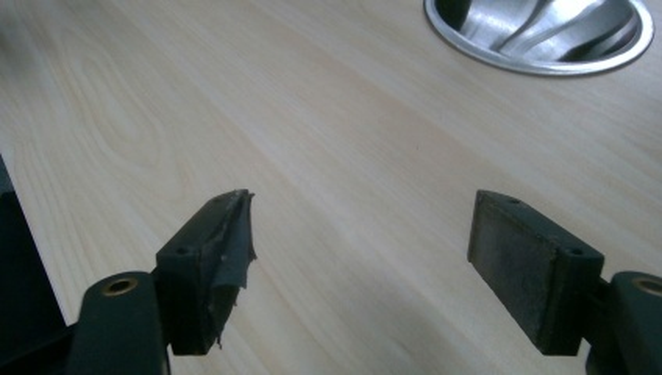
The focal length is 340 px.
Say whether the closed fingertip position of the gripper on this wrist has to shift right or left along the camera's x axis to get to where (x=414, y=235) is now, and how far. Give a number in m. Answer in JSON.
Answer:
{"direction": "right", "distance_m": 0.029}

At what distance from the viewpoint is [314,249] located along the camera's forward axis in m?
0.152

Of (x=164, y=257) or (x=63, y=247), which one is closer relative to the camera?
(x=164, y=257)

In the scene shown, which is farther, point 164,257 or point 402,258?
point 402,258

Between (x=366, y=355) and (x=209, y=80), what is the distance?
0.601ft

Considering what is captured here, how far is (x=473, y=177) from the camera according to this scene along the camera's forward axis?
6.59 inches

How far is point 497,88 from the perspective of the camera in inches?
7.84

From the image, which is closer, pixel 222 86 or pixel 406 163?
pixel 406 163

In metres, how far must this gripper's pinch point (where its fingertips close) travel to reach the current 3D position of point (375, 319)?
0.052

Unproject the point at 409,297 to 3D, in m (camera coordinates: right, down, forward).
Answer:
(0.032, 0.045, 0.138)

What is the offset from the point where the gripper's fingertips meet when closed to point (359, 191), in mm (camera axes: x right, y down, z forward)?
(6, -4, 54)

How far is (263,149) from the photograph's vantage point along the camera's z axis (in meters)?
0.184

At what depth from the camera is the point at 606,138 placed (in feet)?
0.577

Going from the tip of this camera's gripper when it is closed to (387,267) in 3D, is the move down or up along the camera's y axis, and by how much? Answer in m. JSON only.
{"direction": "down", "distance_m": 0.028}

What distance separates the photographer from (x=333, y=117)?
19.4 centimetres

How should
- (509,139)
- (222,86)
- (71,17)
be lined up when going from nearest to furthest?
(509,139) < (222,86) < (71,17)

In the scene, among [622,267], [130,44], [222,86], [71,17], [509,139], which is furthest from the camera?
[71,17]

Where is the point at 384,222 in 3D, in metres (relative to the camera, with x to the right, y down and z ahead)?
(0.025, 0.016, 0.157)

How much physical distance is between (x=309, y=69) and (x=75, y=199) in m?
0.150

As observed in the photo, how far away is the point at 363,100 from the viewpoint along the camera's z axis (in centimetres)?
19.9

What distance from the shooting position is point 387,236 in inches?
6.02

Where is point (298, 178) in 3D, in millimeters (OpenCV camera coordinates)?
(-16, -4, 172)

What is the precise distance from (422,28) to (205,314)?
0.758 feet

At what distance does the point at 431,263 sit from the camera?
14.5 cm

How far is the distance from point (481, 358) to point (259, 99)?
173 mm

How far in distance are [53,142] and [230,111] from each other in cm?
10.3

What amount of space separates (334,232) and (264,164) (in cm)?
5.4
